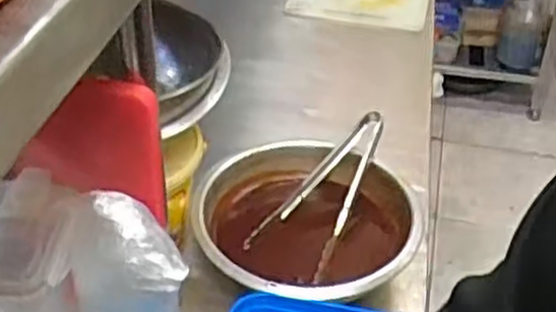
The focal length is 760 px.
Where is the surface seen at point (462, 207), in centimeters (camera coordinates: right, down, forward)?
(50.4, 14.1, 211.9)

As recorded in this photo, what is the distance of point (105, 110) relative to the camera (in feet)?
2.131

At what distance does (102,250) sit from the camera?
1.943 feet

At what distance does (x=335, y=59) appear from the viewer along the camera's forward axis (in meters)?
1.270

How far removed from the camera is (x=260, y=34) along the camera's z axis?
1.324 metres

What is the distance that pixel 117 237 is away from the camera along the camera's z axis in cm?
57.0

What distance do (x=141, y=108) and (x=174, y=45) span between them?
0.637 ft

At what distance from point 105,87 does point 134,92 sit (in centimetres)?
2.5

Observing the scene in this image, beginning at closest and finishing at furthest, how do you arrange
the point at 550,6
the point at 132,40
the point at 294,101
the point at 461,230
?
the point at 132,40 < the point at 294,101 < the point at 461,230 < the point at 550,6

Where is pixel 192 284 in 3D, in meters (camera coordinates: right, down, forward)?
(-0.097, 0.145, 0.863)

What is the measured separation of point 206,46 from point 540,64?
1.798m

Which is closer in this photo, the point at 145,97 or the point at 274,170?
the point at 145,97

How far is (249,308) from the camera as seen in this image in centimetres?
75.0

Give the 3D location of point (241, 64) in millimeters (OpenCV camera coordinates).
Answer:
(-61, -152, 1258)

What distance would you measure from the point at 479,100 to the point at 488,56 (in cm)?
14.2

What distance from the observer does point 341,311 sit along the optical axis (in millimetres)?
748

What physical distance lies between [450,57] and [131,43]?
1882 millimetres

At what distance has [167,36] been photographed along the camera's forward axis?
818mm

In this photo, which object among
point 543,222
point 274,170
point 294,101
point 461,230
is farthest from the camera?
point 461,230

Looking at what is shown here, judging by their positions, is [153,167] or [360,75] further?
[360,75]

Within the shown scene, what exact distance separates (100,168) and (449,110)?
6.039 ft

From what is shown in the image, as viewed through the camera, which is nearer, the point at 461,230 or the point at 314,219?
the point at 314,219

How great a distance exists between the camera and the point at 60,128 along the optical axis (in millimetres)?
662
